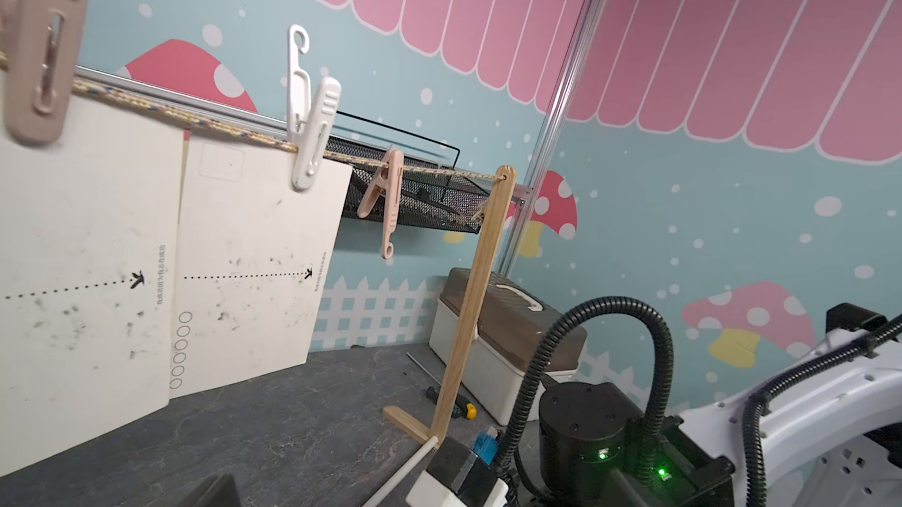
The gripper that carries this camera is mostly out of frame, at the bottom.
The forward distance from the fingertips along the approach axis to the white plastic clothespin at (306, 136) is 0.169 meters.
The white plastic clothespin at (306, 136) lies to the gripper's left.
